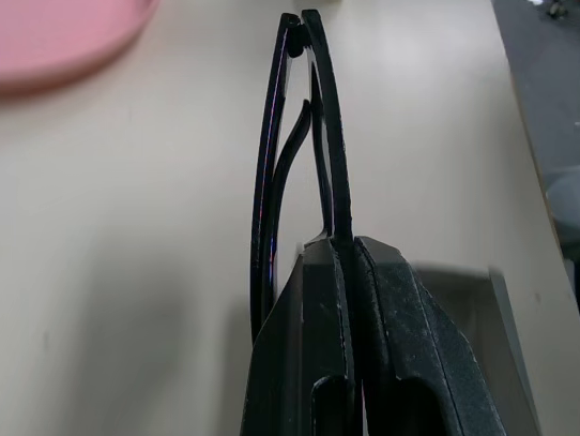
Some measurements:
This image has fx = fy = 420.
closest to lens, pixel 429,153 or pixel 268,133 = pixel 268,133
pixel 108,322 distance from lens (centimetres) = 20.1
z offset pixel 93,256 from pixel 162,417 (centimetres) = 3.0
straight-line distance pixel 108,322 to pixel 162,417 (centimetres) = 5.0
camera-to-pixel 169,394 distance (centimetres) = 19.0
